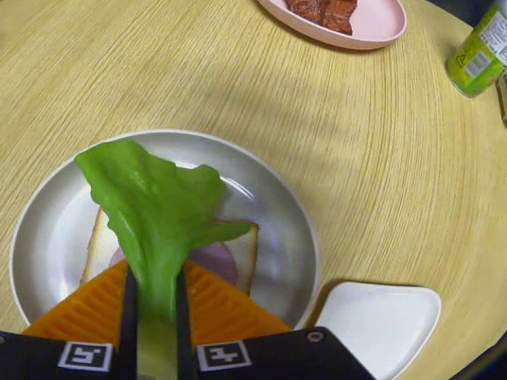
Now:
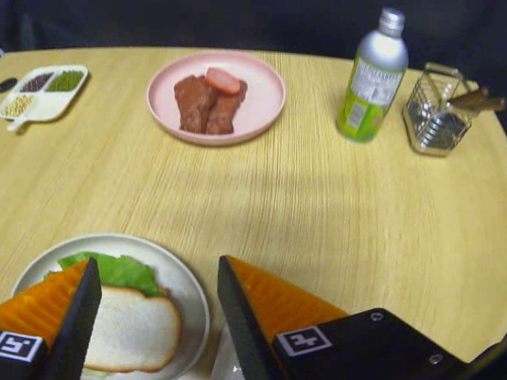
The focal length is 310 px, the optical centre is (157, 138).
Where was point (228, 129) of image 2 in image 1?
[347, 31]
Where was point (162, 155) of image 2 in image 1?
[262, 41]
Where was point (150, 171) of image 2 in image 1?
[249, 58]
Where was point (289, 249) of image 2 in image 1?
[405, 191]
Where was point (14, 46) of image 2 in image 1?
out of view
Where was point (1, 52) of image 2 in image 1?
out of view
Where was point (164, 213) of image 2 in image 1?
[266, 114]
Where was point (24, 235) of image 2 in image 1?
[56, 121]
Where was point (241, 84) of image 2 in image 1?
out of view
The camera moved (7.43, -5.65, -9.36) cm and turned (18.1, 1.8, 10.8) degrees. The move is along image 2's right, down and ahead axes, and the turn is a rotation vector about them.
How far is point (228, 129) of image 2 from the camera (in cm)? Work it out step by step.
Same point in image 1: (347, 31)
Lens distortion: too large to triangulate
Depth: about 38.1 cm
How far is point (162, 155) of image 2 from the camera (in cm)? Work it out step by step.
Same point in image 1: (262, 41)
Lens distortion: too large to triangulate
Depth: about 39.3 cm
